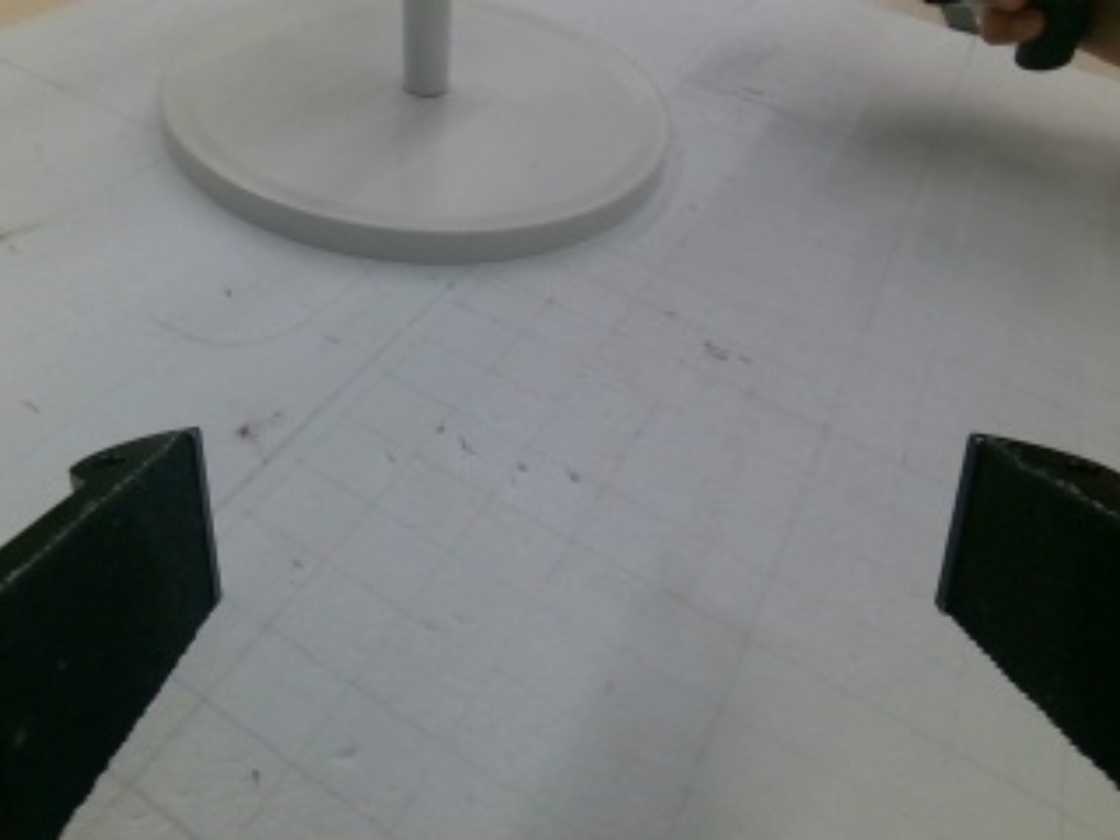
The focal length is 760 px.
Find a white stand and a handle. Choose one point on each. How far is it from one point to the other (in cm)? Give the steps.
White stand: at (491, 166), depth ≈ 28.4 cm
Handle: at (1044, 54), depth ≈ 34.8 cm
Gap across the image ≈ 26.6 cm
Depth gap = 34.8 − 28.4 = 6.4 cm
Straight-line distance = √(gap across the image² + depth gap²) = √(26.6² + 6.4²) = 27.4 cm
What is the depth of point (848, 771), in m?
0.160
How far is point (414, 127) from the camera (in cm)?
29.6
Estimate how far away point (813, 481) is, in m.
0.214
